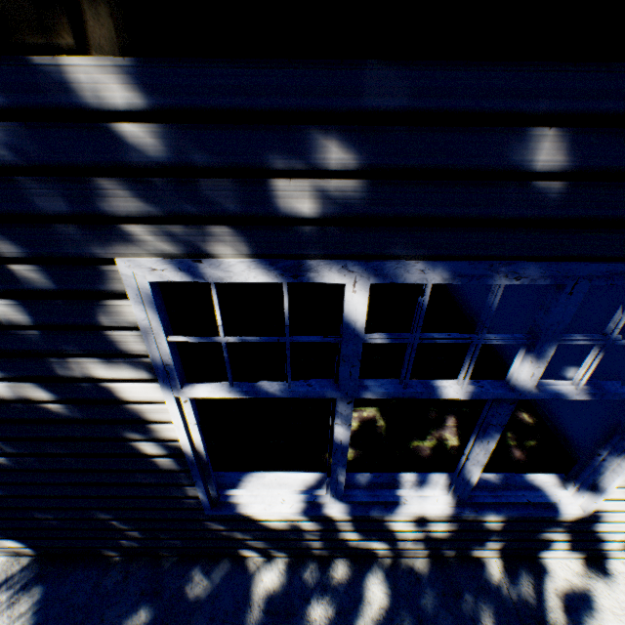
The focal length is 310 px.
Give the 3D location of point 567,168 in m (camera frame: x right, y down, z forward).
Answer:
(0.88, -0.50, 1.08)

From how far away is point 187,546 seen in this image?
2.69 metres

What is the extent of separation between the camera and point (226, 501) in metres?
2.36

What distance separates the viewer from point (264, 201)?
45.0 inches

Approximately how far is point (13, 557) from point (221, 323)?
3.38 meters

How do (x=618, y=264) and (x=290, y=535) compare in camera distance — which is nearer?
(x=618, y=264)

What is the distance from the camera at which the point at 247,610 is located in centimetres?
251

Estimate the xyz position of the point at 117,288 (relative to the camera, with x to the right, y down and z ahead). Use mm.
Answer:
(-833, -102, 1336)

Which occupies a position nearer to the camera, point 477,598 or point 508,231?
point 508,231

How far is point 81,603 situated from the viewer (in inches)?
99.9

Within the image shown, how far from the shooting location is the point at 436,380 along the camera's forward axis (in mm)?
4676

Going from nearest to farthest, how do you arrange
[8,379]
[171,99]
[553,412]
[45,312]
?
[171,99] < [45,312] < [8,379] < [553,412]

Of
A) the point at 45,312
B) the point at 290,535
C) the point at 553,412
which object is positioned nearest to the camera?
the point at 45,312

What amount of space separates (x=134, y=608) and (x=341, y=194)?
348 cm

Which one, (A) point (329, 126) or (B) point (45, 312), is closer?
(A) point (329, 126)

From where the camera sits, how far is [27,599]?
101 inches

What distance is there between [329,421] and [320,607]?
1.81 m

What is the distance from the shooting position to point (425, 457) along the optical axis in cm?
363

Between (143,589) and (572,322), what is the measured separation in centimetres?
509

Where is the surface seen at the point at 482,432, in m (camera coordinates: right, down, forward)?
(1.06, 0.75, 1.95)

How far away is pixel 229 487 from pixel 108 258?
6.76 feet

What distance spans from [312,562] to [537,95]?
137 inches

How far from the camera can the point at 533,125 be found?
101 cm
